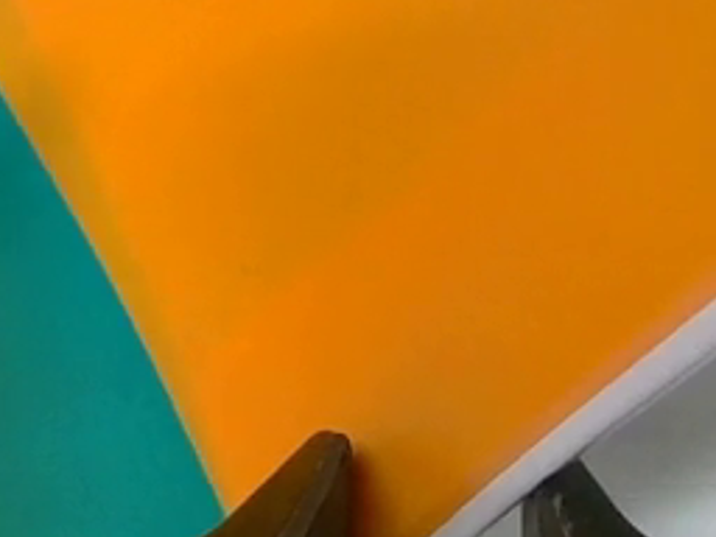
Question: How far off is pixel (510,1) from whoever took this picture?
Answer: The camera depth at pixel (510,1) is 14 centimeters.

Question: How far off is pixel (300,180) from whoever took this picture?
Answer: The camera depth at pixel (300,180) is 16 centimeters.

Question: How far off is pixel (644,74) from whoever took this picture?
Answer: The camera depth at pixel (644,74) is 13 centimeters.

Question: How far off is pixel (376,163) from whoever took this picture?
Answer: The camera depth at pixel (376,163) is 16 centimeters.

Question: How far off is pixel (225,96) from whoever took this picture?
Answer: The camera depth at pixel (225,96) is 17 centimeters.

